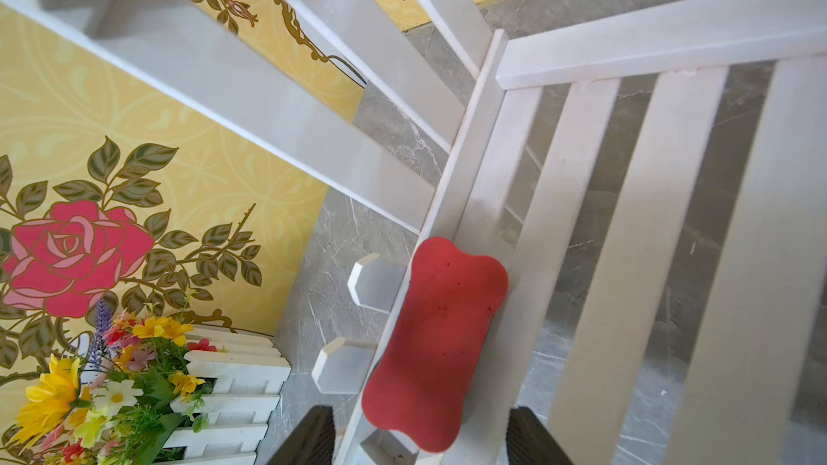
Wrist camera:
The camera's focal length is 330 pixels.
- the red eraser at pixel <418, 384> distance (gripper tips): 0.028 m.
